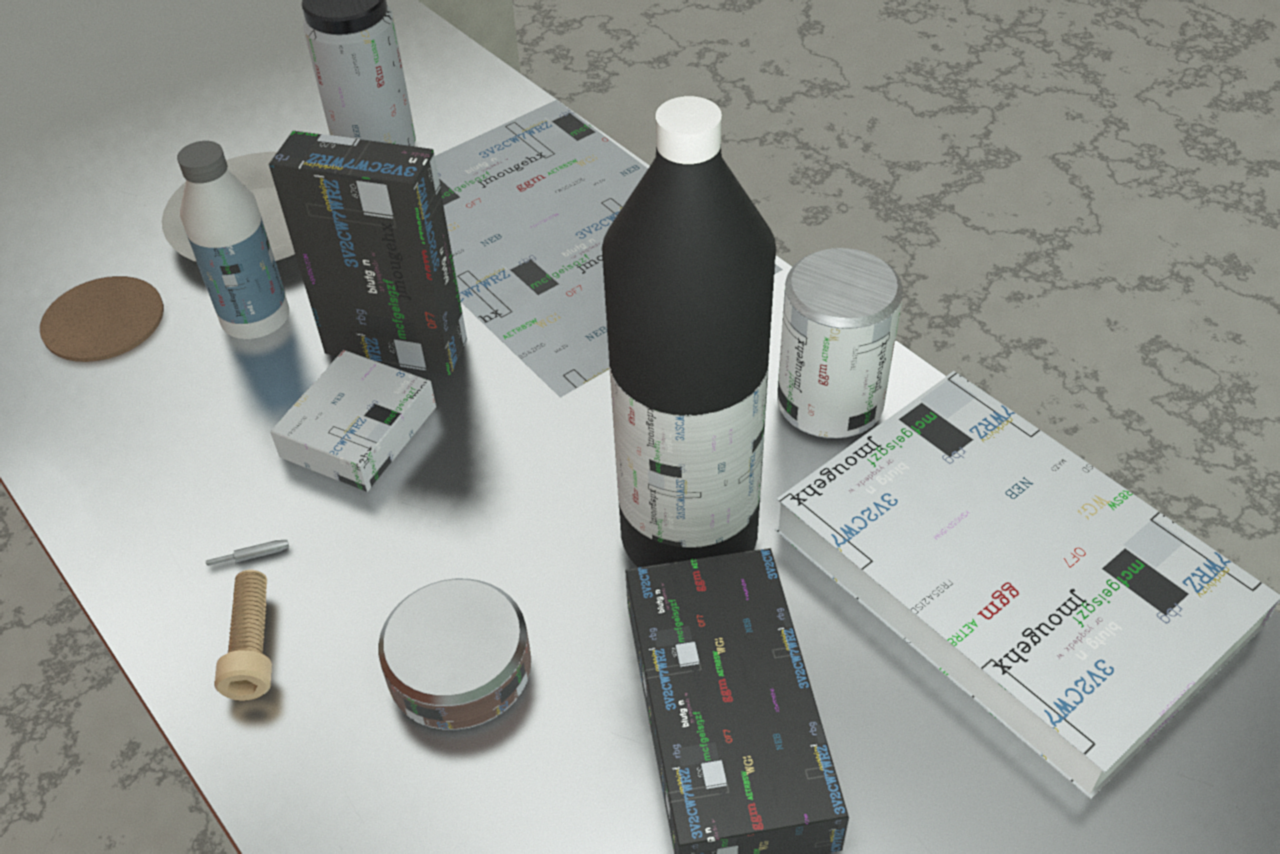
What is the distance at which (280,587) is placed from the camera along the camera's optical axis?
803 mm

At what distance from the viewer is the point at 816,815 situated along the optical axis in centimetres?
65.0

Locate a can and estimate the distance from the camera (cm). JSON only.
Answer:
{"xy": [837, 341], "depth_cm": 80.0}

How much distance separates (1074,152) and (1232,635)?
6.789 ft

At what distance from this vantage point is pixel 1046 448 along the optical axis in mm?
819

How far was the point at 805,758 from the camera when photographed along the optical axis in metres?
0.671

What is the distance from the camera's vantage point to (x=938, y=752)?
0.716 metres

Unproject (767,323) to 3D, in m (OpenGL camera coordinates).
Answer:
(0.066, 0.053, -0.666)

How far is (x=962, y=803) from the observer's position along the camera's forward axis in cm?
69.5

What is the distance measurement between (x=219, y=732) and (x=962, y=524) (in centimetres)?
45.1

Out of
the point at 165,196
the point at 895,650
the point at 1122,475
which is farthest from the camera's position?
the point at 1122,475

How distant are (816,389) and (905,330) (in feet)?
4.888

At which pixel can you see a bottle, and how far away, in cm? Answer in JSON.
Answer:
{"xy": [688, 347], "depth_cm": 64.2}

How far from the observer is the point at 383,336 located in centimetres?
90.9

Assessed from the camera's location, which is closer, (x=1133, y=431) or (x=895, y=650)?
(x=895, y=650)

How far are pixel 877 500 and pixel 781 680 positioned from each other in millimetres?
148

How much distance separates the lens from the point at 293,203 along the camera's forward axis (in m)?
0.835

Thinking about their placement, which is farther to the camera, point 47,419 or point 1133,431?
point 1133,431

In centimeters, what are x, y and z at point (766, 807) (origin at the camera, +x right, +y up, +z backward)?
(6.4, -19.2, -65.4)
